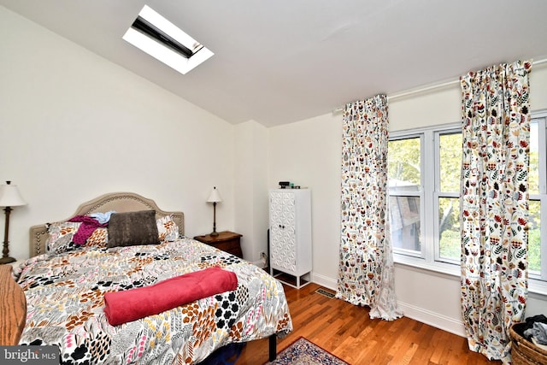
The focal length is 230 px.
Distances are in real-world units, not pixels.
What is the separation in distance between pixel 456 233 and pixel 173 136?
3617mm

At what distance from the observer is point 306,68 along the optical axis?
229 cm

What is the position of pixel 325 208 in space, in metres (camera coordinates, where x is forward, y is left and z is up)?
(3.14, -0.71, -0.35)

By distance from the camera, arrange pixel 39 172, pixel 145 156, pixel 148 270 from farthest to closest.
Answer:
pixel 145 156 → pixel 39 172 → pixel 148 270

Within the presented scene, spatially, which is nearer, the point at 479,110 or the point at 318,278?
the point at 479,110

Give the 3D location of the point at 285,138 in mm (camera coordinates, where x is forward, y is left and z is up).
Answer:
(3672, -185, 712)

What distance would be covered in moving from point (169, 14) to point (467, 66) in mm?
2543

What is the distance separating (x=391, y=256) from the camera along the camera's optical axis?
247 centimetres

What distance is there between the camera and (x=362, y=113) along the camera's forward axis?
2.66 m

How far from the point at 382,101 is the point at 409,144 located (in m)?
0.57

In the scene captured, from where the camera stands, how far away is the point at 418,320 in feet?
7.65

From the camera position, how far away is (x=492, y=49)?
5.71 ft

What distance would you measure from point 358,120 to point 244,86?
143cm

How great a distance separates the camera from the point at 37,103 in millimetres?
2373

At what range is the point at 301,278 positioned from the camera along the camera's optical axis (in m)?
3.35

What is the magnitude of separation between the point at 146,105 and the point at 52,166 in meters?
1.25

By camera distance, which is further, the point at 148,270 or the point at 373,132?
the point at 373,132

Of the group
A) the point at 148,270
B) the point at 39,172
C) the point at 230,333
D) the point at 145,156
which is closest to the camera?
the point at 230,333

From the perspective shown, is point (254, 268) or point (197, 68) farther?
point (197, 68)

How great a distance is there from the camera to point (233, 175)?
398 cm

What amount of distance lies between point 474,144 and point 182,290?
255 cm

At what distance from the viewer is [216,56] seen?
2355mm

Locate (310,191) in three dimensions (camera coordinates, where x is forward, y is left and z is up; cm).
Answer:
(330, -54, -12)
